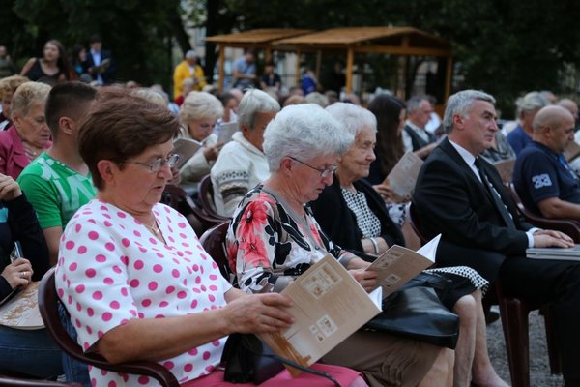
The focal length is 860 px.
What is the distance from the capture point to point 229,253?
3.49 meters

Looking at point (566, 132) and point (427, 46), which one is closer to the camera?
point (566, 132)

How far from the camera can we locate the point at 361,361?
3197 millimetres

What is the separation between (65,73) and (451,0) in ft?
42.3

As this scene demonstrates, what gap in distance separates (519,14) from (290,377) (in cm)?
1993

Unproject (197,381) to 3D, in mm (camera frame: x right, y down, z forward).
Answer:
(-290, 590, 2688)

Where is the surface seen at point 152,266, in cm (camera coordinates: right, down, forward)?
(-42, 22, 260)

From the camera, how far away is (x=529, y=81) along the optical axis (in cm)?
2181

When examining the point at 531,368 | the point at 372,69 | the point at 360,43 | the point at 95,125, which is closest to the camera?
the point at 95,125

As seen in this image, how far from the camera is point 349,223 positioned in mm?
4352

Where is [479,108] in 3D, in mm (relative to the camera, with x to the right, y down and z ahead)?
(1162, -518, 5242)

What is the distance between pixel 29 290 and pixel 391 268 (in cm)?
134

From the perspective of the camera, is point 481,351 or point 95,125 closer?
point 95,125

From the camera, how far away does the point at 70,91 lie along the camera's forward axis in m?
3.90

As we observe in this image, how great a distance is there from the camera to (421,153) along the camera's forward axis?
304 inches

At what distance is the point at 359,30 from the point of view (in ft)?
67.9

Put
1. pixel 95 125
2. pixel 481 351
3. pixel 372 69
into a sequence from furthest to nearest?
pixel 372 69
pixel 481 351
pixel 95 125

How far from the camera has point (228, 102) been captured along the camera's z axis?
1018 cm

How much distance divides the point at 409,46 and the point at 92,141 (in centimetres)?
1836

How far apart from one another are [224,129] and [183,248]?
390 cm

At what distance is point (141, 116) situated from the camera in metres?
2.65

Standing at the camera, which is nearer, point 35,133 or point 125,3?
point 35,133

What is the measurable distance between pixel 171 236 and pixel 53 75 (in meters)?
8.31
